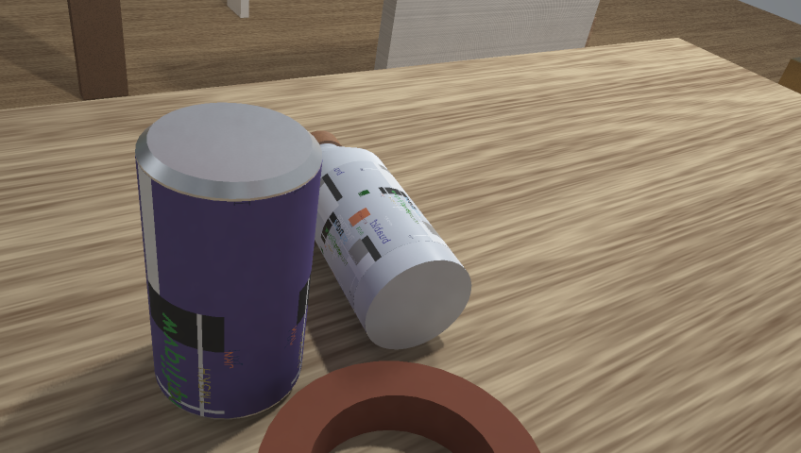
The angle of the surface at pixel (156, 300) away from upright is 0°.
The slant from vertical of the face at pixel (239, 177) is 88°.
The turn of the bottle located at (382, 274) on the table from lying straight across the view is 65°.
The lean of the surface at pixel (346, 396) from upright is 90°.
